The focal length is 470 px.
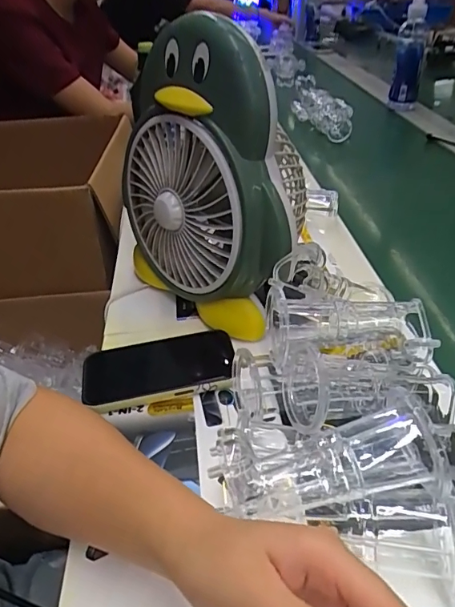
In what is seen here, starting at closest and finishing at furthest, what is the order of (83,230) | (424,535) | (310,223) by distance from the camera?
(424,535) < (310,223) < (83,230)

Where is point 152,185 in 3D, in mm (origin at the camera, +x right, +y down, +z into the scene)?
(-81, -128, 506)

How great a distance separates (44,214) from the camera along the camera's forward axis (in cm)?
77.7

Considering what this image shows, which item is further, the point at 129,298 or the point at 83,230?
the point at 83,230

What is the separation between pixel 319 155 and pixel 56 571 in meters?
1.00

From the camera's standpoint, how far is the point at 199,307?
52.0 cm

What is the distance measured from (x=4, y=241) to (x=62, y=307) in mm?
148

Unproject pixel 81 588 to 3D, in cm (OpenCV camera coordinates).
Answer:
(-9.9, 19.2, 31.6)

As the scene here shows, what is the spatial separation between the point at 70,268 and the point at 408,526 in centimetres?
65.6

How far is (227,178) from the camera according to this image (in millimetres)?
412

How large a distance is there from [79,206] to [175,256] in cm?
32.1

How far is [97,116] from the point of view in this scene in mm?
1077

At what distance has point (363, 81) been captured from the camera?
140.1cm

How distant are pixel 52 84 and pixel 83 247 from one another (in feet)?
1.93

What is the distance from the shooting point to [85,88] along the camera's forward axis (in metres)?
1.09

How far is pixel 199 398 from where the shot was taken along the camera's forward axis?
44.3cm

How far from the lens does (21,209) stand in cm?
78.4

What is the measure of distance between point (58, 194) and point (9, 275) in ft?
0.56

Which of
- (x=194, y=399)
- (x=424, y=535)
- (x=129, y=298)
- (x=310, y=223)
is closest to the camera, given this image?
(x=424, y=535)

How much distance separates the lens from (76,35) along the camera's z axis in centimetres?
119.8

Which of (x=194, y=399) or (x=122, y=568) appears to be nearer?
(x=122, y=568)

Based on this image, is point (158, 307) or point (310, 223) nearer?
point (158, 307)

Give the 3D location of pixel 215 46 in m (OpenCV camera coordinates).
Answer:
(-0.010, -0.218, 0.395)
